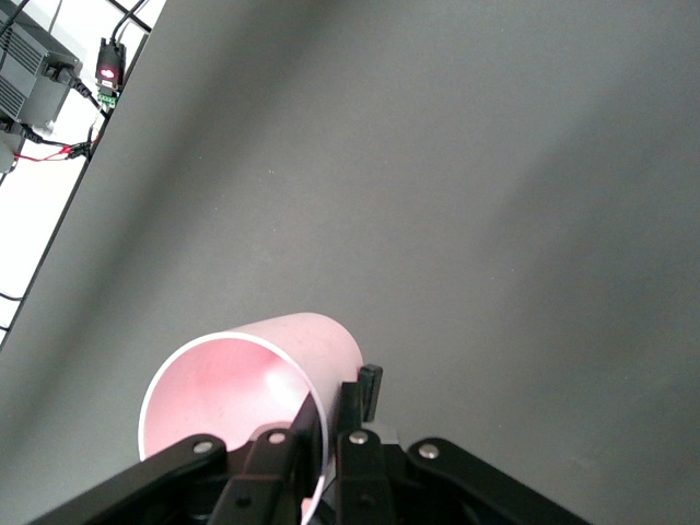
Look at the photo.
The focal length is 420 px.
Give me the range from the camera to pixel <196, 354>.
183 millimetres
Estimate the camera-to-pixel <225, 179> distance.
595 millimetres
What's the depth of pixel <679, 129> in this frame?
477 millimetres
